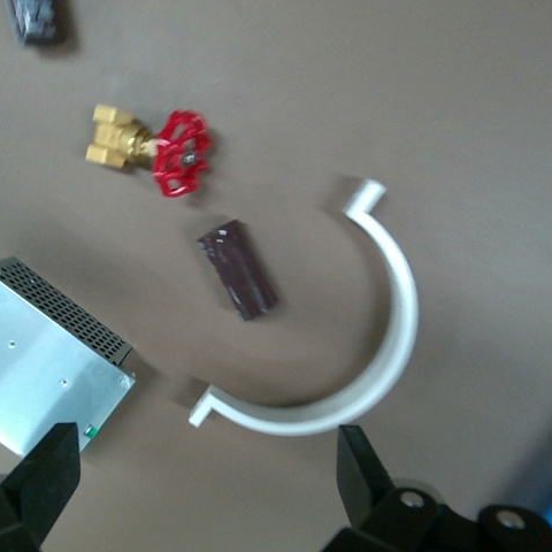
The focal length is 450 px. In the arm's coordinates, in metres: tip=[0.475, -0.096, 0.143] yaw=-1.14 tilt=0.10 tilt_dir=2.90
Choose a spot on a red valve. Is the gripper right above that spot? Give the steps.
Red valve: pixel (162, 144)
Spot straight below the gripper: (235, 332)
Gap right in the image ≈ -0.035 m
Gap up in the image ≈ 0.123 m
Image right, in the arm's axes = (cos(yaw), sin(yaw)) = (cos(-1.14), sin(-1.14)) = (0.418, -0.909)
Image up, in the arm's axes = (-sin(yaw), cos(yaw)) = (0.909, 0.418)
Move = gap right × image right + gap up × image up = -0.035 × (0.418, -0.909) + 0.123 × (0.909, 0.418) = (0.097, 0.083) m
New position = tip + move = (0.475, -0.096) + (0.097, 0.083) = (0.572, -0.013) m
Length of the move = √(0.097² + 0.083²) = 0.128 m
Lined up (within 0.02 m)? 0.128 ≥ 0.02, so no
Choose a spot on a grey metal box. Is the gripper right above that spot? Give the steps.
Grey metal box: pixel (13, 353)
Spot straight below the gripper: (235, 332)
Gap right in the image ≈ -0.142 m
Gap up in the image ≈ -0.003 m
Image right, in the arm's axes = (cos(yaw), sin(yaw)) = (cos(-1.14), sin(-1.14)) = (0.418, -0.909)
Image up, in the arm's axes = (-sin(yaw), cos(yaw)) = (0.909, 0.418)
Move = gap right × image right + gap up × image up = -0.142 × (0.418, -0.909) + (-0.003) × (0.909, 0.418) = (-0.062, 0.128) m
New position = tip + move = (0.475, -0.096) + (-0.062, 0.128) = (0.413, 0.032) m
Length of the move = √((-0.062)² + 0.128²) = 0.142 m
Lined up (within 0.02 m)? 0.142 ≥ 0.02, so no
